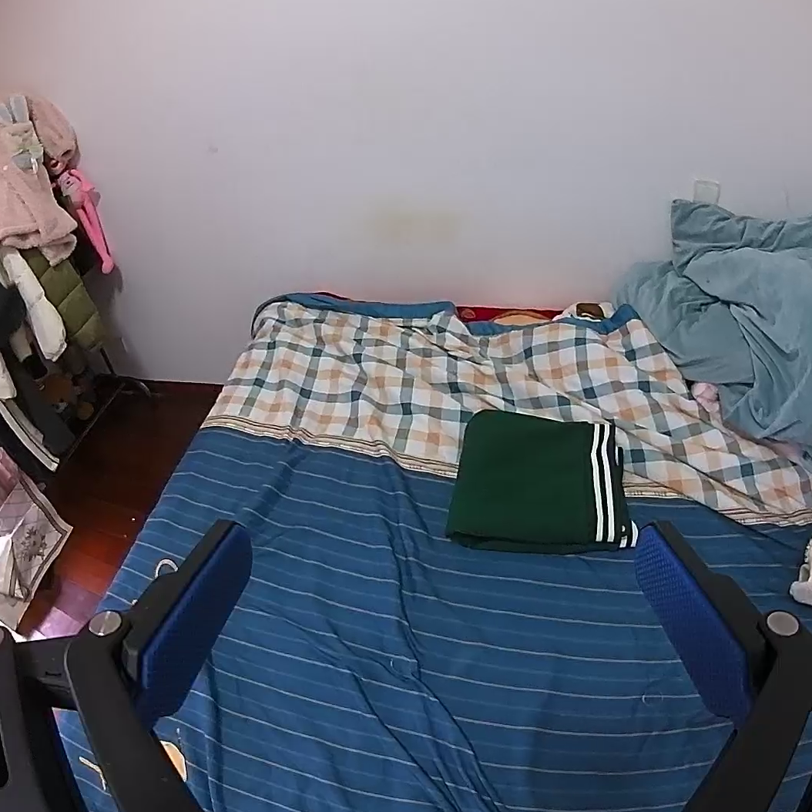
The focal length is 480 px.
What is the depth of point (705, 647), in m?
0.070
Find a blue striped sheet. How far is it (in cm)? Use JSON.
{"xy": [396, 687], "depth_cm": 55.9}
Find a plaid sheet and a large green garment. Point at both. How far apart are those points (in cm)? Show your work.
Plaid sheet: at (353, 377), depth ≈ 105.8 cm
Large green garment: at (537, 485), depth ≈ 75.3 cm
Offset across the image ≈ 39.5 cm
Depth offset = 105.8 - 75.3 = 30.5 cm
Straight-line distance = √(offset across the image² + depth offset²) = √(39.5² + 30.5²) = 49.9 cm
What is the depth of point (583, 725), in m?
0.487
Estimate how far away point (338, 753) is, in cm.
47.6
